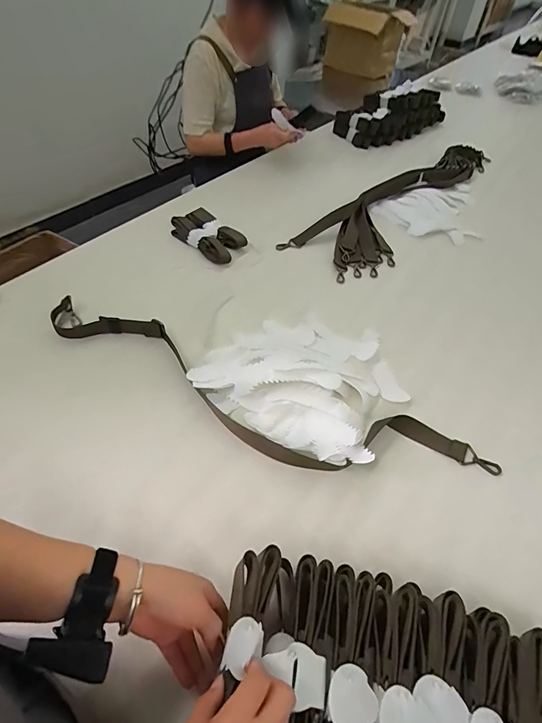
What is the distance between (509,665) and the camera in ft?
1.305

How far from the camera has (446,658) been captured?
1.302ft

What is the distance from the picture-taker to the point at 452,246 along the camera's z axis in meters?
1.097

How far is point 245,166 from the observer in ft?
4.509

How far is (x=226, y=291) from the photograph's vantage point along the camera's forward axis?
34.67 inches

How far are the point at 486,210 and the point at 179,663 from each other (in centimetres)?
137.2

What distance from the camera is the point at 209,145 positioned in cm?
131.4

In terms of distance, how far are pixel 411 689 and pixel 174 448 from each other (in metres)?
0.440

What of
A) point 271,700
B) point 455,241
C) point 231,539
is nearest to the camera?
point 271,700

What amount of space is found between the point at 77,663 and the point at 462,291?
941 mm

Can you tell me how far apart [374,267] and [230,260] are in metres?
0.363

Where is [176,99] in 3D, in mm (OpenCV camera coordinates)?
(-319, -881, 1335)

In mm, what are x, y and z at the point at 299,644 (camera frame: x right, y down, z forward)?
(28, 283, 398)

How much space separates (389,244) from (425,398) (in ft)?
1.693

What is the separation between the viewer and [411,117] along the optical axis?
64.24 inches

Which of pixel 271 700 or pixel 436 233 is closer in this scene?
pixel 271 700

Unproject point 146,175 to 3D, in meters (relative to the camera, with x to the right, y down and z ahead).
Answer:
(-0.816, -1.215, 2.597)

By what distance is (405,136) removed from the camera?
5.381 feet

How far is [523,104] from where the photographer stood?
6.938 feet

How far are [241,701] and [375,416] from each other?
1.494 ft

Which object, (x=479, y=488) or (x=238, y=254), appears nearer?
(x=479, y=488)

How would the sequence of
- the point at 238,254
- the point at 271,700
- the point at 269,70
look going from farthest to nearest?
1. the point at 269,70
2. the point at 238,254
3. the point at 271,700

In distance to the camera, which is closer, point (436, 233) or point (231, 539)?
point (231, 539)
